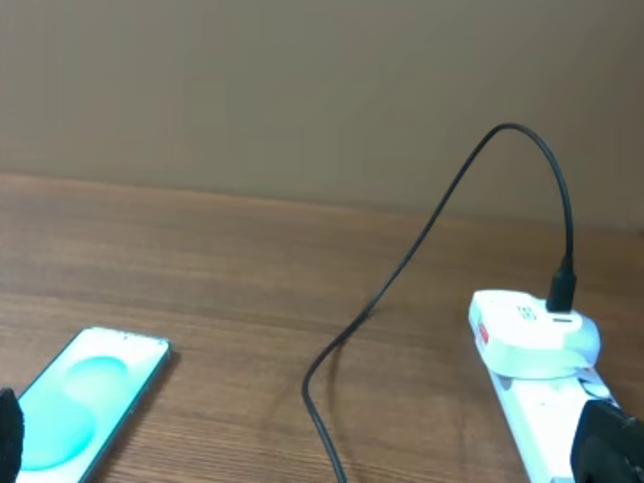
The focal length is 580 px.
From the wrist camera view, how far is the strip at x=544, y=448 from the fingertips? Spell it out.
Ten inches
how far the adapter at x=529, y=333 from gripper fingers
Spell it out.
Twelve inches
